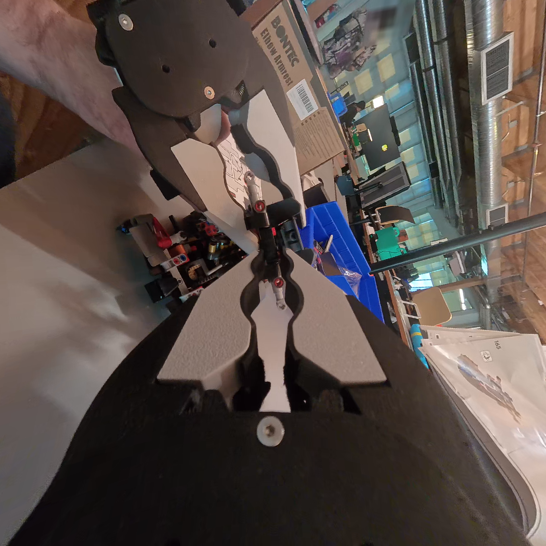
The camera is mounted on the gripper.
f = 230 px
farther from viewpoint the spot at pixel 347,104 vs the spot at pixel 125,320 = the spot at pixel 347,104
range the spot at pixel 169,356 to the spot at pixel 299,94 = 0.531 m
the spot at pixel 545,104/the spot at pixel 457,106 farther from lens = the spot at pixel 457,106
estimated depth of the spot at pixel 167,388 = 0.061 m
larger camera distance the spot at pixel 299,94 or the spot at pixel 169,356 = the spot at pixel 299,94
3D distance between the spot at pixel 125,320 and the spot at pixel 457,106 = 6.994 m
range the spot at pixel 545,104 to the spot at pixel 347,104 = 3.078 m
